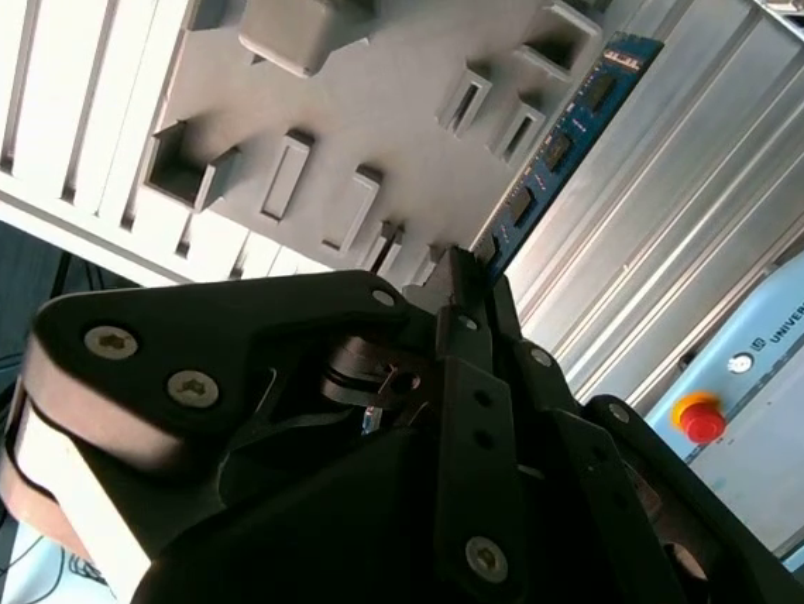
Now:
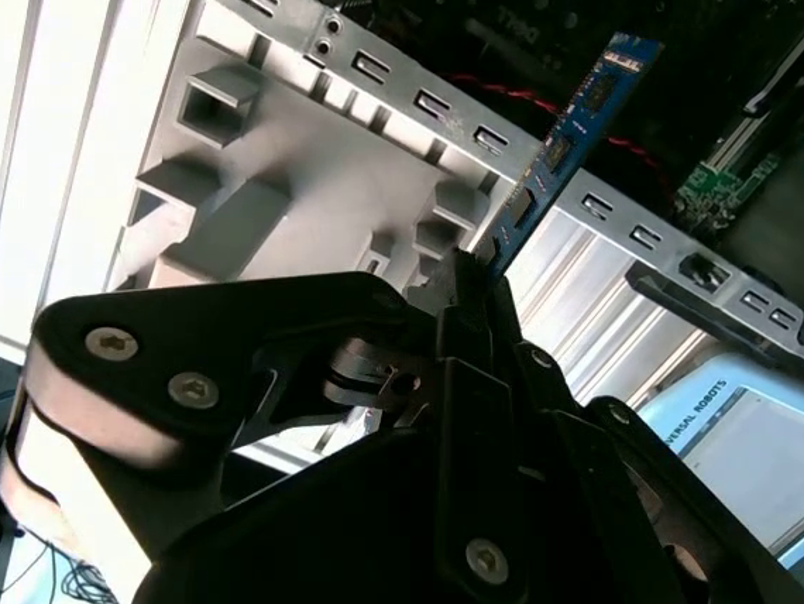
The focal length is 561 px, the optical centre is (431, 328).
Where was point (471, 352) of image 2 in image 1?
on the gripper
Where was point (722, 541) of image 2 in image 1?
on the gripper
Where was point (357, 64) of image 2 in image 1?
out of view
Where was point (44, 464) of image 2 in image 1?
on the gripper
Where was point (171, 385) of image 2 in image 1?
on the gripper
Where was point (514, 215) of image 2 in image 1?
on the gripper
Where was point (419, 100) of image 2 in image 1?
out of view
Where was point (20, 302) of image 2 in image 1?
[51, 161]
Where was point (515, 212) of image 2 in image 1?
on the gripper
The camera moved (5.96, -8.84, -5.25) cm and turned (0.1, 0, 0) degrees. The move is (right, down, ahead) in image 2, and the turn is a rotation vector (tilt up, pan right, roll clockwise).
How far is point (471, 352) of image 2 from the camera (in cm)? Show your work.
Match in image 1: it moves with the camera, so can't triangulate
Estimated depth ≈ 11.5 cm
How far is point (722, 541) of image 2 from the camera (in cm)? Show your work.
Match in image 1: it moves with the camera, so can't triangulate
Estimated depth ≈ 9.7 cm
